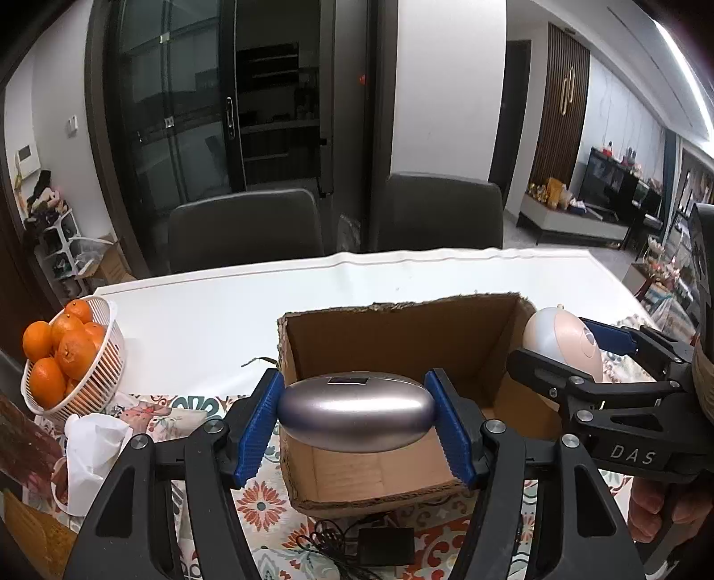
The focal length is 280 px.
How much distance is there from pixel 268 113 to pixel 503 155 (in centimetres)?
271.9

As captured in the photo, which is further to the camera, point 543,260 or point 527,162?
point 527,162

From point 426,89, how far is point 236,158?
38.04 inches

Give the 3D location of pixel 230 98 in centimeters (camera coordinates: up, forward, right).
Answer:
(94.7, 90.7, -57.0)

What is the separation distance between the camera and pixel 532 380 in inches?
4.35

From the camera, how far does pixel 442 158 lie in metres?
1.21

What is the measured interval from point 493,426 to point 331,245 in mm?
1743

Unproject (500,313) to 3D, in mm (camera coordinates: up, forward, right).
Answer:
(-10, 249, 148)

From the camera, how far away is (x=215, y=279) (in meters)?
0.49

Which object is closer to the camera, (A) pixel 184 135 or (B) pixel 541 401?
(B) pixel 541 401

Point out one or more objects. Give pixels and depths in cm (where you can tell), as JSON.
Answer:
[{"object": "tangled cable", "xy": [332, 544]}, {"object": "open cardboard box", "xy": [393, 339], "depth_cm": 24.7}, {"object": "pink night light", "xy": [562, 341], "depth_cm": 11.2}, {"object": "silver egg-shaped case", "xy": [357, 412], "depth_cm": 8.7}]

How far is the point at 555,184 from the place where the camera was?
184.9 centimetres

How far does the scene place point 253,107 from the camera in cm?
240.4

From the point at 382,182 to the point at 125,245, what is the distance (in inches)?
59.71

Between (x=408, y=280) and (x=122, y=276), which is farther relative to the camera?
(x=122, y=276)

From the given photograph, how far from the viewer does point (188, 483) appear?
0.155 feet

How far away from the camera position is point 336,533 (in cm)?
20.0

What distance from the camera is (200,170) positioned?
1.13 m
